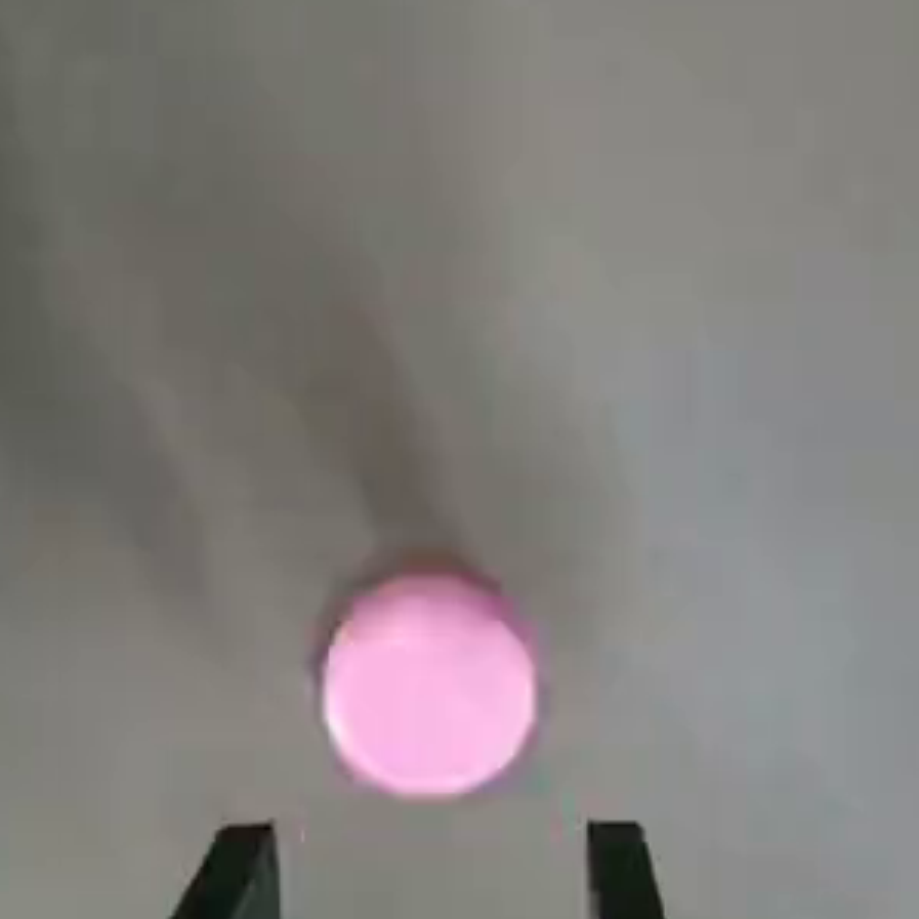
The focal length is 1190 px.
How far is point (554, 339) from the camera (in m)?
0.215
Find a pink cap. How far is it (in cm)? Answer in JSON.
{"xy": [428, 662], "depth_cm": 20.5}
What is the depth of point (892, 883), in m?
0.240
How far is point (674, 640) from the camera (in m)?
0.227
